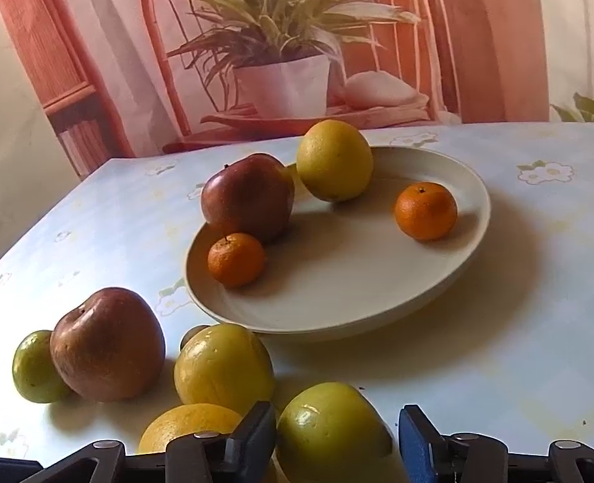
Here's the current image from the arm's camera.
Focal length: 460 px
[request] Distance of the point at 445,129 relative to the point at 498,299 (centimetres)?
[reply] Approximately 24.4 centimetres.
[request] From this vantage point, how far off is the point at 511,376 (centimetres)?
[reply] Approximately 18.6 centimetres.
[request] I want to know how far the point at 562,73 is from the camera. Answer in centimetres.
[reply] Approximately 44.4 centimetres.
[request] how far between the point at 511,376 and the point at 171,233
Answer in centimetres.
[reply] Approximately 30.3 centimetres.
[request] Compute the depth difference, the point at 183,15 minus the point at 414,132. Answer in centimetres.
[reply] Approximately 13.6 centimetres.
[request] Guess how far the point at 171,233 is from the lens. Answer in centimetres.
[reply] Approximately 39.8 centimetres.
